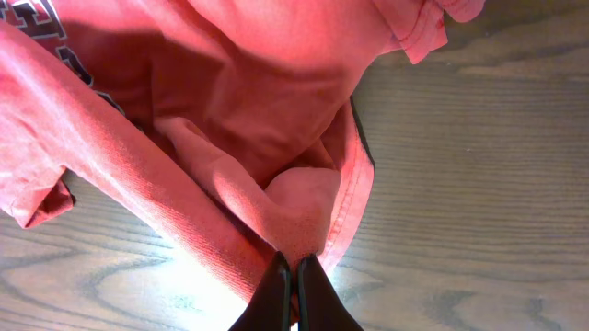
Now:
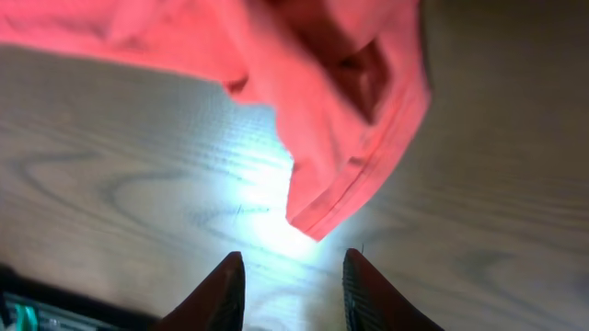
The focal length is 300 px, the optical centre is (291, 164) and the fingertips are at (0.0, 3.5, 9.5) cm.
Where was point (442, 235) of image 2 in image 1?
[411, 284]
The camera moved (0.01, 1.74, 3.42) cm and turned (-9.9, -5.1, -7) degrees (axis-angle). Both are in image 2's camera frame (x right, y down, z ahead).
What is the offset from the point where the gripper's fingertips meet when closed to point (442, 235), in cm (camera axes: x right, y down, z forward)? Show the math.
Same point in image 1: (411, 284)
Lens distortion: small
Without the rotation = (411, 284) rotated by (9.9, 5.1, 7) degrees = (423, 245)
Shift in x = 423 - 442 = -19 px
Pixels from centre = 423 - 291 = 132 px
Depth = (focal length × move right - pixels from centre × move ahead) / shift = (300 × 0.01 - 132 × 3.42) / (-19) = (3 - 451.44) / (-19) = -448.44 / (-19) = 23.6 cm
Right of the camera = (x - centre x) × depth / focal length = (442 - 291) × 23.6 / 300 = 11.9 cm
Down from the camera = (y - centre y) × depth / focal length = (235 - 164) × 23.6 / 300 = 5.6 cm
Offset = (right, down, depth) - fingertips = (11.9, 5.6, 23.6) - (0.0, 3.5, 9.5) = (11.9, 2.1, 14.1) cm
Would closing now pinch that exact spot? no
